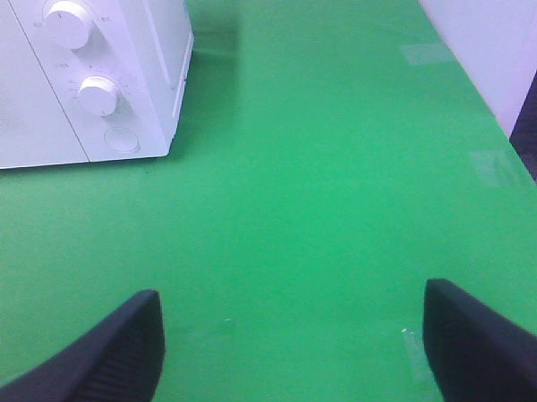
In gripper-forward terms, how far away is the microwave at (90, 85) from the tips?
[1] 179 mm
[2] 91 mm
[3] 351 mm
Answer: 3
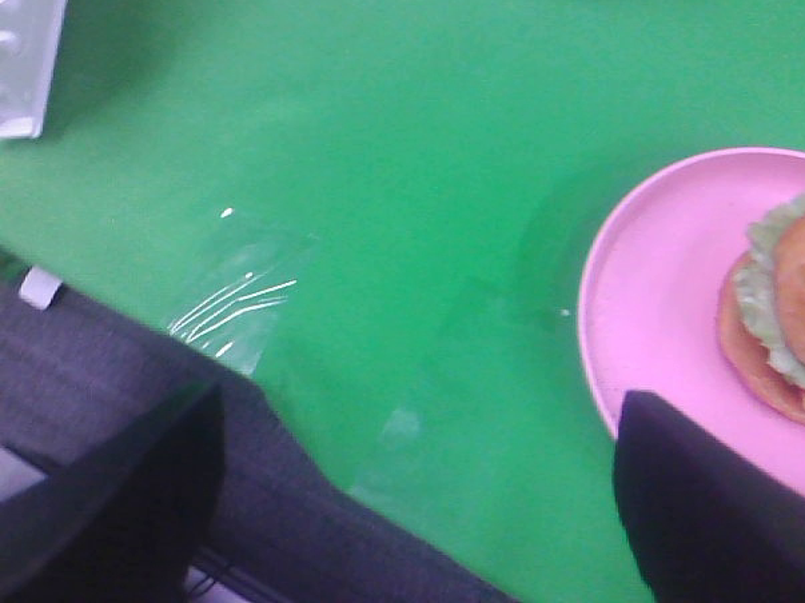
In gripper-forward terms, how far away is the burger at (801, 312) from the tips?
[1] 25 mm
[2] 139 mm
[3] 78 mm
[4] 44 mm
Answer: 2
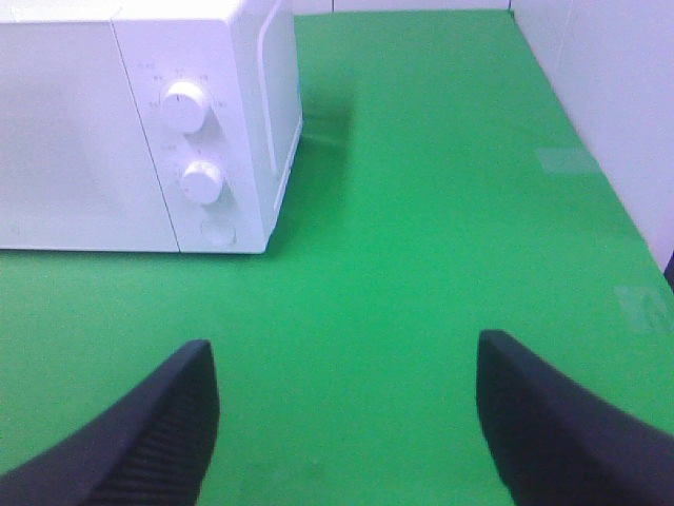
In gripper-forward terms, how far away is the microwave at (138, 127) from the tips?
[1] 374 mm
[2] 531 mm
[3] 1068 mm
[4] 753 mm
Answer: 1
